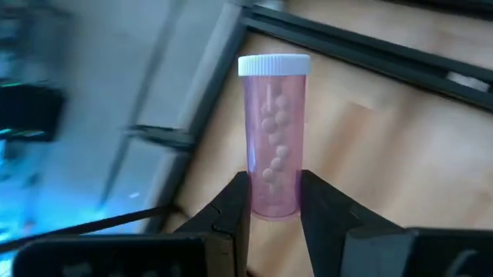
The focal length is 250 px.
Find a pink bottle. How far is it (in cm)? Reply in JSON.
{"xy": [273, 73], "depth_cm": 8.4}
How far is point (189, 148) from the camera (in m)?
0.27
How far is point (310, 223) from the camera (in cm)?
8.3
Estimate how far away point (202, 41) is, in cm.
30.7
